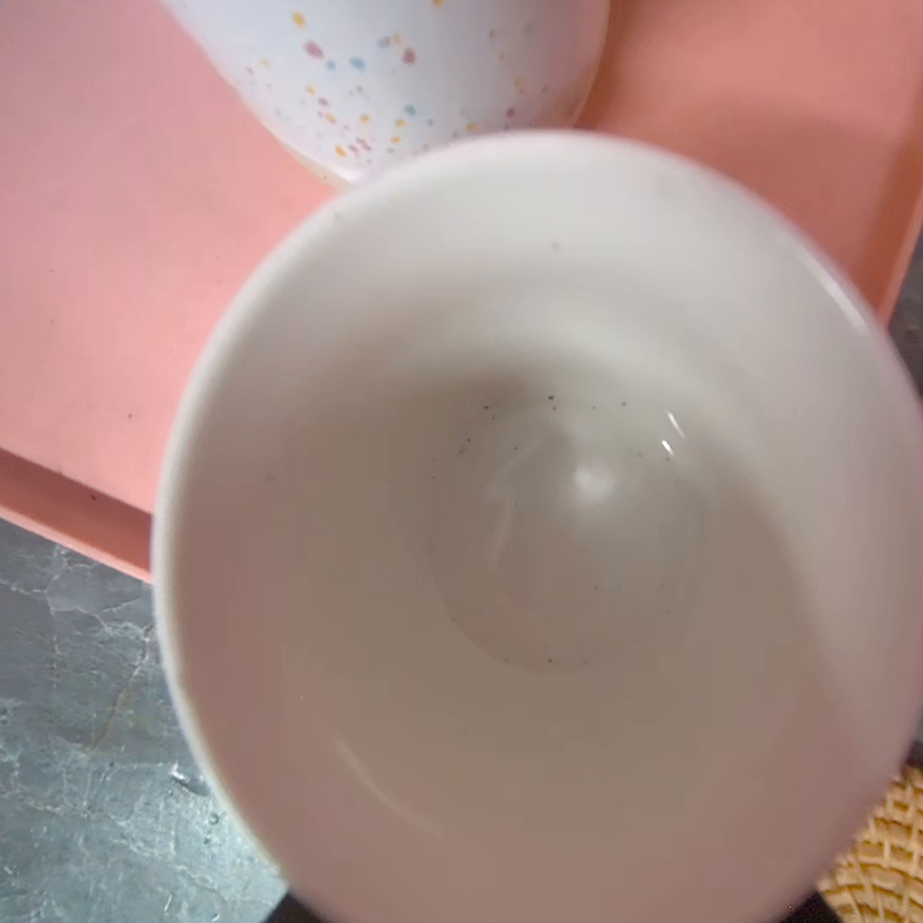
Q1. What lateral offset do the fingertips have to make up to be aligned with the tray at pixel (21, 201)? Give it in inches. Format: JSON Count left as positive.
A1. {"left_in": 5.7}

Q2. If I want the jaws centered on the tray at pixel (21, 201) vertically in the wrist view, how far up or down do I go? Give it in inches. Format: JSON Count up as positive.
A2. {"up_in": 3.3}

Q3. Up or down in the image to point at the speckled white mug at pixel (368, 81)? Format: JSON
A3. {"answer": "up"}

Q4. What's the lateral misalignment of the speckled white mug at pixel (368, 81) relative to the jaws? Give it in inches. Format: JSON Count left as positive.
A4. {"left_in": 1.0}

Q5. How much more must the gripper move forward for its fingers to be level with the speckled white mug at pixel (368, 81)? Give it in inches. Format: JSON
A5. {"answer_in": 2.0}

